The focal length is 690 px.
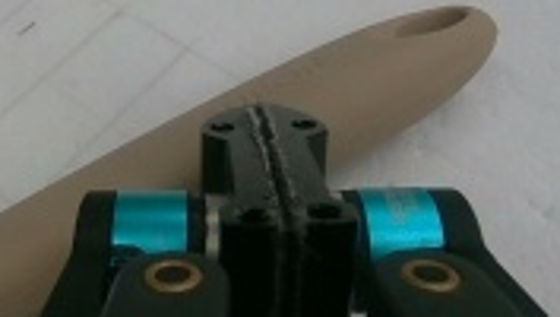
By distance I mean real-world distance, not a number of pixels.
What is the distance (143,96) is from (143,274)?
0.250 feet

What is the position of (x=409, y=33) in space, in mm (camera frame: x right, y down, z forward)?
(21, -21, 117)

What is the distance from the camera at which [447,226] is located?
0.255ft

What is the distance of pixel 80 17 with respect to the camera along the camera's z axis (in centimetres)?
14.8

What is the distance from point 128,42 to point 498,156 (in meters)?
0.077

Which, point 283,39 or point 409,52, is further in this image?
point 283,39

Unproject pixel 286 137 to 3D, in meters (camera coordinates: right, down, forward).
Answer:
(0.000, -0.003, 0.086)

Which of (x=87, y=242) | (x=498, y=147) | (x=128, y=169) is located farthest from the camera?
(x=498, y=147)

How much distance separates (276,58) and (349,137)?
45 mm

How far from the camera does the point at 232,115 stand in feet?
0.304

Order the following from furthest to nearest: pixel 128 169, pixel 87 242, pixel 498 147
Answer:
1. pixel 498 147
2. pixel 128 169
3. pixel 87 242

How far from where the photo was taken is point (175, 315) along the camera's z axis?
6.1cm

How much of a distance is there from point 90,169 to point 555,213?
80mm

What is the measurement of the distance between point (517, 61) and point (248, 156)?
3.20 inches

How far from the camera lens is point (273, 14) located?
0.149 meters

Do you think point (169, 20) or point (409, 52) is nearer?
point (409, 52)

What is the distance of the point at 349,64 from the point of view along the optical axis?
0.105m

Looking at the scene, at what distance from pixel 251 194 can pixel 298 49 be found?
0.241 feet

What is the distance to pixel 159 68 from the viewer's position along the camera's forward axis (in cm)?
14.1

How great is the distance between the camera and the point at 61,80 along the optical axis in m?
0.139

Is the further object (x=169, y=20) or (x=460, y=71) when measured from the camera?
(x=169, y=20)

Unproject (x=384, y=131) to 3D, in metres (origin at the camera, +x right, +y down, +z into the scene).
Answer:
(0.015, -0.004, 0.106)

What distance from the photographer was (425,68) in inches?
4.14
